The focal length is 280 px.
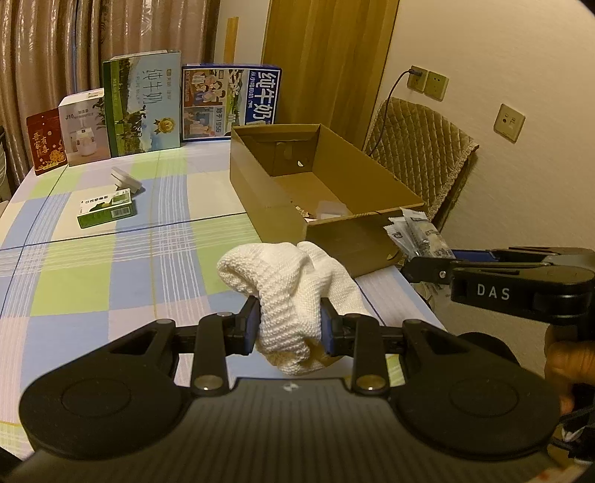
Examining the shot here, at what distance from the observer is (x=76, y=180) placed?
51.9 centimetres

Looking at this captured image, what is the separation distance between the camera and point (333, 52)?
793 millimetres

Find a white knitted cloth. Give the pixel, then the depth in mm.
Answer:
(294, 282), 140 mm

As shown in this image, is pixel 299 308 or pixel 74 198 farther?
pixel 74 198

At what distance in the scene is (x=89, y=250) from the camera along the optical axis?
0.382 meters

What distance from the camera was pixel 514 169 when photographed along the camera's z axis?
574 mm

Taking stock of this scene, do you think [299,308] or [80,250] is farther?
[80,250]

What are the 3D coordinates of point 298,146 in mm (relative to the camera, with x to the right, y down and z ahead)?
(18, -202, 609)

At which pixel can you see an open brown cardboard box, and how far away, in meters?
[372,178], 0.485 meters

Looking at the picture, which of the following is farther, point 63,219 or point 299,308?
point 63,219

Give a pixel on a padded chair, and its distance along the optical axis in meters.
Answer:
[420, 148], 0.800 meters

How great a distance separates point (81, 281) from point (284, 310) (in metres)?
0.378

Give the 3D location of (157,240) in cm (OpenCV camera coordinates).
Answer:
(-22.2, 0.8, 43.0)

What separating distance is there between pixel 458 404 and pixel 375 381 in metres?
0.023

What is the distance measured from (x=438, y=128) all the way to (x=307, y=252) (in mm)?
789

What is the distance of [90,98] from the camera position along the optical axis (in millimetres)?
489

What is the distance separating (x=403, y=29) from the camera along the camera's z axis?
764mm

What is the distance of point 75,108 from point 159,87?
8.99 inches

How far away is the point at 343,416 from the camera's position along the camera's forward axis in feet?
0.162

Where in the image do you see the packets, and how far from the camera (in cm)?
(420,232), 21.4 cm

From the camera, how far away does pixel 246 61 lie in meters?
0.847

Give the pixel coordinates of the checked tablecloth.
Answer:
[93,267]
